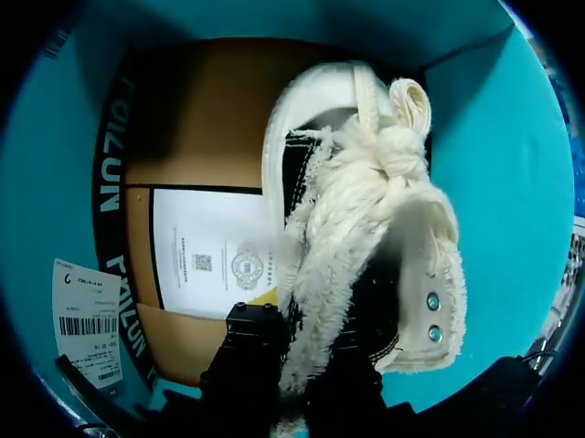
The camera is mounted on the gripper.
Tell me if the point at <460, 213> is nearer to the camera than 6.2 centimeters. Nope.
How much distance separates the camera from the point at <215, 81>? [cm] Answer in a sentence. Looking through the camera, the point at <215, 81> is about 11.9 centimeters away.
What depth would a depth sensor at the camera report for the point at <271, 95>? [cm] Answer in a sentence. From where the picture was taken, the point at <271, 95> is about 12.7 centimeters away.
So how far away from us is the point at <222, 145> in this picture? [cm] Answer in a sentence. The point at <222, 145> has a depth from the camera of 13.0 centimeters.
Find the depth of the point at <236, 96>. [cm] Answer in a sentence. The distance between the lens and the point at <236, 96> is 12.4 centimeters.
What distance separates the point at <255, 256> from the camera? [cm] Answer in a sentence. Measured from the camera, the point at <255, 256> is 14.5 centimeters away.
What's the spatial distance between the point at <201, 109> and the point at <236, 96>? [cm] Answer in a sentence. The point at <201, 109> and the point at <236, 96> are 2.9 centimeters apart.
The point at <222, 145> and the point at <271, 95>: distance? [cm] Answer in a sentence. Between the point at <222, 145> and the point at <271, 95>, the distance is 5.4 centimeters.
